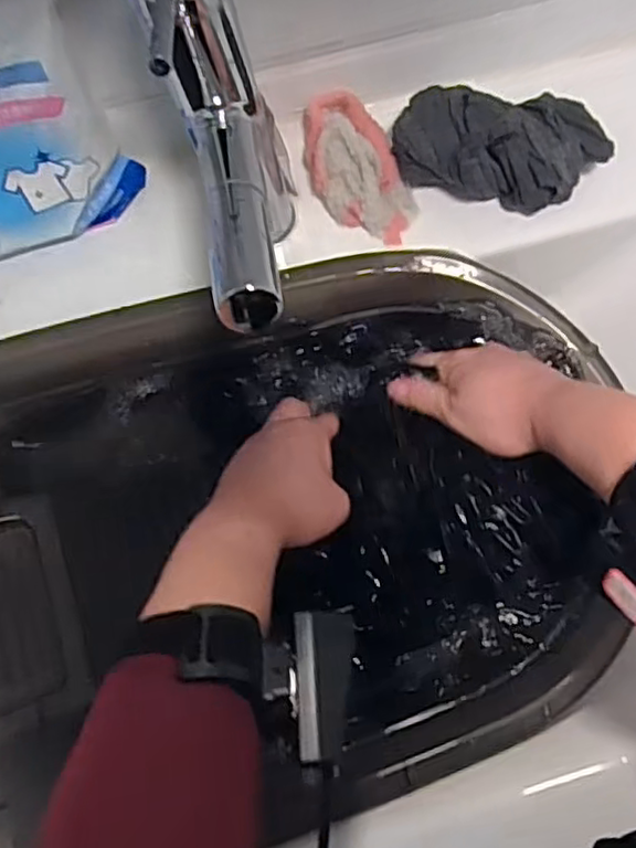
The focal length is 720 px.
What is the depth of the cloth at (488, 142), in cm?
47.8
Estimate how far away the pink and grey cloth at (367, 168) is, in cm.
48.9
